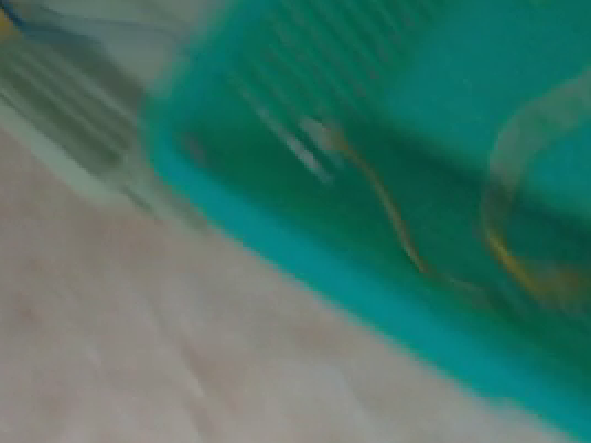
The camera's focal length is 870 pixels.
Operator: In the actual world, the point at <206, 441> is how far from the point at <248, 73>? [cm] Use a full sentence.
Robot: The 3D distance between the point at <206, 441> and the point at <248, 73> comes to 17.5 cm.
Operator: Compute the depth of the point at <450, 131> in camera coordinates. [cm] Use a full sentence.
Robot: From where the picture was taken, the point at <450, 131> is about 42.4 cm away.
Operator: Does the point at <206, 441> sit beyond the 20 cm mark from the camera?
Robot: Yes.
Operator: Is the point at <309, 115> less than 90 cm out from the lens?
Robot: Yes.
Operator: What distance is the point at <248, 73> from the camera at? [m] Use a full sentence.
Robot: The camera is separated from the point at <248, 73> by 0.388 m.
